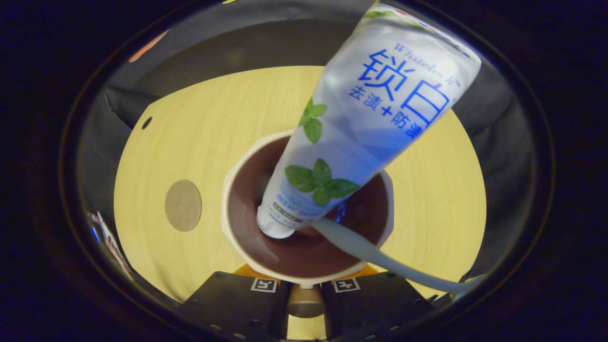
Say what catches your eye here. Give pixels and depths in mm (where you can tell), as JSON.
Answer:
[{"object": "cream cup", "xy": [227, 190]}, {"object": "white toothpaste tube", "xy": [370, 109]}, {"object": "coaster", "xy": [183, 205], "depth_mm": 170}, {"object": "pale green toothbrush", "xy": [375, 256]}]

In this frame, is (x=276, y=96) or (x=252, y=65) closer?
(x=276, y=96)

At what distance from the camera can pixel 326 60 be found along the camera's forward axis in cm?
27.0

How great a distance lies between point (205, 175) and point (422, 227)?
1.082 feet

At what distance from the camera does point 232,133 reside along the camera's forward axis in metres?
0.206

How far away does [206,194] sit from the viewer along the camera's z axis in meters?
0.178

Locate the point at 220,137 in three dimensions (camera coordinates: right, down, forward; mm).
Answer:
(-133, -66, 204)

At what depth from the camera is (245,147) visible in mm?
198

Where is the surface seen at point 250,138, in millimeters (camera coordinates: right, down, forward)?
(-80, -59, 201)

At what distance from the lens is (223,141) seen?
0.201m

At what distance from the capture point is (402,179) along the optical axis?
7.30 inches

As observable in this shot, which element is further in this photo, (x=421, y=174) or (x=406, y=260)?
(x=421, y=174)

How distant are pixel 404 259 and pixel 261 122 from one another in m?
0.314

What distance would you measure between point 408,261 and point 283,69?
1.587 feet

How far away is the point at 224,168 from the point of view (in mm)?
188

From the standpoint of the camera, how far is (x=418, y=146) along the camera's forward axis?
8.00 inches

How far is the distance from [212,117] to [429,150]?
1.295 feet

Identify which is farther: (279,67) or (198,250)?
(279,67)
